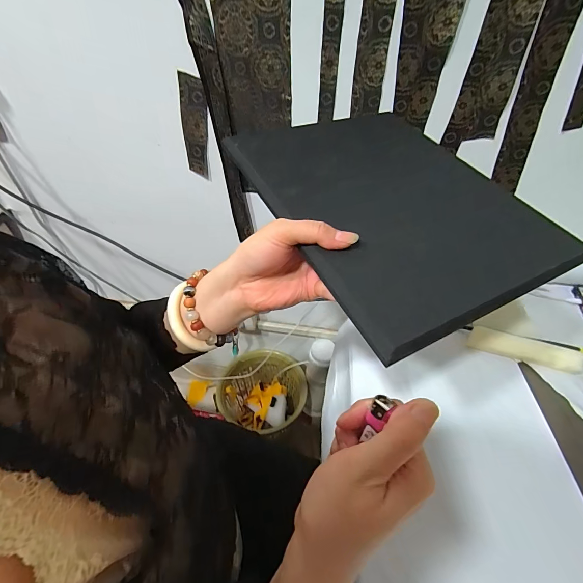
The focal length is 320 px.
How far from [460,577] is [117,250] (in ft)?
2.904

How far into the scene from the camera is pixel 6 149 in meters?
0.653

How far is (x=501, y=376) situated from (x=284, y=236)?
1.307 ft

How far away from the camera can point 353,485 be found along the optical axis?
183 millimetres

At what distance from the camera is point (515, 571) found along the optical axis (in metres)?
0.320

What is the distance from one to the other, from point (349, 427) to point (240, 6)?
1.780 ft

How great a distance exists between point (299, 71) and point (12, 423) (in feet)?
1.934

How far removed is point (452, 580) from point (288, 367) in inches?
27.55

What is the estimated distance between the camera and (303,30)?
0.464 metres

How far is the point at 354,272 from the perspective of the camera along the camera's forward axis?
9.90 inches

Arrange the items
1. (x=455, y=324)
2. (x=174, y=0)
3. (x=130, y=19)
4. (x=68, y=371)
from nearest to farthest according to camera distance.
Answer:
1. (x=68, y=371)
2. (x=455, y=324)
3. (x=174, y=0)
4. (x=130, y=19)

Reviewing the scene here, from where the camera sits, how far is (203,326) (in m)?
0.315

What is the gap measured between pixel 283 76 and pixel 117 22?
0.343 metres

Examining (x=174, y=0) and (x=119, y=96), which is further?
(x=119, y=96)

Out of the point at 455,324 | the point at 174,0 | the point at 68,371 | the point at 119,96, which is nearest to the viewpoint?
the point at 68,371

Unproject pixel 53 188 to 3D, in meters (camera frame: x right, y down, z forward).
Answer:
(-0.549, -0.237, 0.724)

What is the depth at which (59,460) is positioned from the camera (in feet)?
0.602

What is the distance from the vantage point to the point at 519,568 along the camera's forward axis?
319 millimetres

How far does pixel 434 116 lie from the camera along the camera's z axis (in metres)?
0.491

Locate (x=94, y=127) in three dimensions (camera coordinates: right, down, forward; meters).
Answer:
(-0.457, -0.382, 0.727)

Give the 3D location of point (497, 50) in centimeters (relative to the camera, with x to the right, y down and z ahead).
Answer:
(27.7, -32.5, 42.2)

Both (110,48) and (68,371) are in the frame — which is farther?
(110,48)

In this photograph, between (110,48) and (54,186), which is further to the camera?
(54,186)
